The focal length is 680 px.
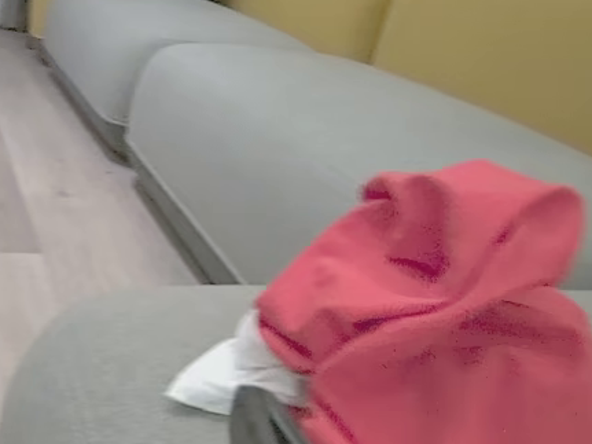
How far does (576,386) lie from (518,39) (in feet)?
4.374

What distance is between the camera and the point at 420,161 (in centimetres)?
95.5

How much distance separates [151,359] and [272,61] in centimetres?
112.0

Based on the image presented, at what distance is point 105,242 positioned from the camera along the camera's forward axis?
4.507 ft

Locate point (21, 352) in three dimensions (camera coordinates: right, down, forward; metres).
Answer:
(-0.398, 0.192, 0.948)

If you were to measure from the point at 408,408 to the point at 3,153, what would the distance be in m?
1.654

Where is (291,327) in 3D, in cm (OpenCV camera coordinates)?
(-0.2, 5.0, 32.9)

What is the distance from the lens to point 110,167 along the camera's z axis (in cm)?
181.2

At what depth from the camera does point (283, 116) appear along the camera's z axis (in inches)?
44.39

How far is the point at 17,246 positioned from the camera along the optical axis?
125.6 cm

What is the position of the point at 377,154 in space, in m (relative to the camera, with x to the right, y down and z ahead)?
(0.097, -0.083, 0.965)

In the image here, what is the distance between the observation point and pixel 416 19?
179.7 centimetres

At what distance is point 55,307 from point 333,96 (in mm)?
574

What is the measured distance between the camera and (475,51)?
1.634m

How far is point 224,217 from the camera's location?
115.6 centimetres

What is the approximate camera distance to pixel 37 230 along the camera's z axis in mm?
1350
